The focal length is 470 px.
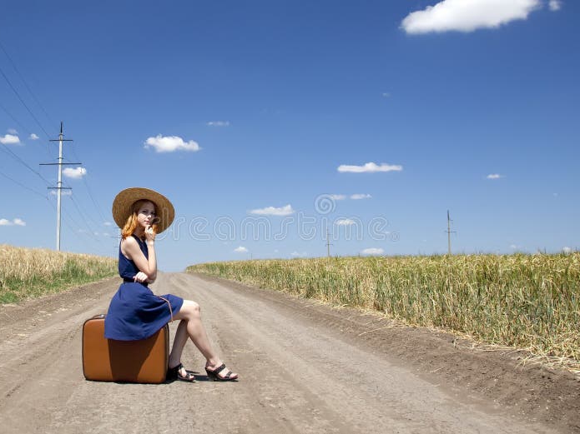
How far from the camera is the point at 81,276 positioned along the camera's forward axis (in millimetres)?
30532

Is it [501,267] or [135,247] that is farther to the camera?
[501,267]

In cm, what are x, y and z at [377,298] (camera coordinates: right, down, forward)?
(214, 201, 1167)

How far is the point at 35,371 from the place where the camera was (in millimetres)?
5582

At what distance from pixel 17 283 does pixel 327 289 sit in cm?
1229

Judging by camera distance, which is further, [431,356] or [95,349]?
[431,356]

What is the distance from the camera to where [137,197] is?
550 centimetres

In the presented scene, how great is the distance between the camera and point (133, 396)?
15.4ft

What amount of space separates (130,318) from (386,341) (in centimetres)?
471

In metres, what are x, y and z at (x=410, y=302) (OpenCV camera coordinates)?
(2.60, 1.86, 10.32)

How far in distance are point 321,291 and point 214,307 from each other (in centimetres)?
408

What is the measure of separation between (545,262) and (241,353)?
18.2 feet

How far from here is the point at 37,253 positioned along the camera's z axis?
25.4 meters

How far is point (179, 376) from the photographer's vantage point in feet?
17.8

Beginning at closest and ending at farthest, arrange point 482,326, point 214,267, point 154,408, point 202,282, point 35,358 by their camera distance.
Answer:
point 154,408 < point 35,358 < point 482,326 < point 202,282 < point 214,267

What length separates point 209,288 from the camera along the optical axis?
23.5 meters

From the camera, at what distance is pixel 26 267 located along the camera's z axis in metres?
20.4

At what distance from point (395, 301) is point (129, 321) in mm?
7066

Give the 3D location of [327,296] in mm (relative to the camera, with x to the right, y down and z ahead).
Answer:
(1217, 2616, 15445)

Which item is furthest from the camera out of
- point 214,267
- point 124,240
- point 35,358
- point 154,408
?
point 214,267

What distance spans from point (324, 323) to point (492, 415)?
627 centimetres

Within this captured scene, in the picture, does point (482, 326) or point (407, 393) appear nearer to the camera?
point (407, 393)

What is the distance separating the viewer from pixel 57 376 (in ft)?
17.8
